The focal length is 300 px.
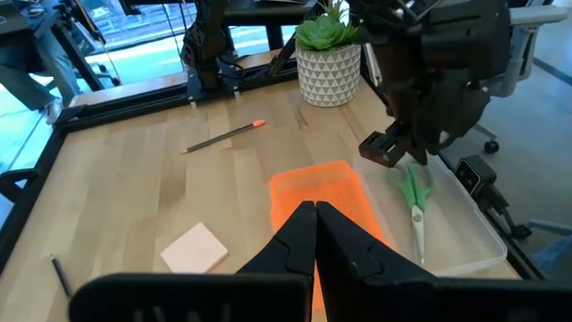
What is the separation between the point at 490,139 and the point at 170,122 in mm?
1628

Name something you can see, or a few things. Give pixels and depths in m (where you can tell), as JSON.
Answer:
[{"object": "clear plastic box", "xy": [471, 238]}, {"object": "green-handled scissors", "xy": [414, 200], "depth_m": 0.449}]

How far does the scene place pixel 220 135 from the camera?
0.632 meters

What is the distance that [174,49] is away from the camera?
9.704 ft

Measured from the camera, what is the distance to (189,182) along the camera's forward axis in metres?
0.553

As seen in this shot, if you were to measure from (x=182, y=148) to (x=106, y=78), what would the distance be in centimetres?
231.4

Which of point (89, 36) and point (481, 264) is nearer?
point (481, 264)

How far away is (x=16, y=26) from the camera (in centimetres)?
151.8

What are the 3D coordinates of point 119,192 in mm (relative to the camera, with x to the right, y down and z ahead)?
(-310, 59, 557)

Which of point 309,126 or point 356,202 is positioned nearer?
point 356,202

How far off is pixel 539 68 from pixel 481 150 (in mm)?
1023

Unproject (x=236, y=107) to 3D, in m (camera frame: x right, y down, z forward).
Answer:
(-0.115, -0.125, 0.702)

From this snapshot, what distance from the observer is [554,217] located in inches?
49.08

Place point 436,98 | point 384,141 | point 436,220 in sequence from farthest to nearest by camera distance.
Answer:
point 436,220
point 384,141
point 436,98

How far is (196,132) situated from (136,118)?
18.4cm

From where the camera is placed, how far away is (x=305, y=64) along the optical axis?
23.74 inches

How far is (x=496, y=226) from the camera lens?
40.8cm

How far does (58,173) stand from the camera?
61.7cm
